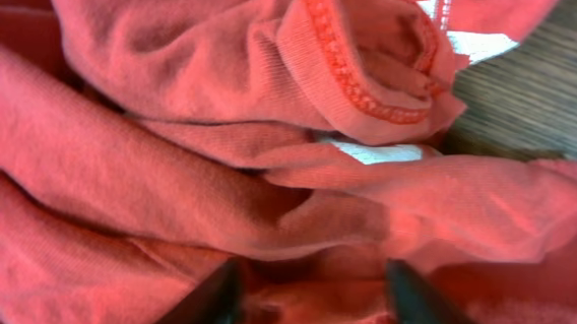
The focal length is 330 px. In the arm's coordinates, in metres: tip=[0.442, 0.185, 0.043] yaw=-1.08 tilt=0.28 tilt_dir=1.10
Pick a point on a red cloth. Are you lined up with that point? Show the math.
Red cloth: at (175, 172)
Going straight down, the gripper lands at: (325, 259)
Error right in the picture ≈ -0.034 m
Error up in the picture ≈ 0.033 m
Picture right, in the arm's axes = (cos(yaw), sin(yaw)) = (cos(-1.08), sin(-1.08)) = (0.471, -0.882)
Picture up, in the arm's axes = (-sin(yaw), cos(yaw)) = (0.882, 0.471)
Move = error right × picture right + error up × picture up = -0.034 × (0.471, -0.882) + 0.033 × (0.882, 0.471) = (0.013, 0.046) m
Goal = tip + move = (0.442, 0.185) + (0.013, 0.046) = (0.455, 0.231) m
Length of the move = √(0.013² + 0.046²) = 0.048 m
Lined up (within 0.02 m)? 0.048 ≥ 0.02, so no
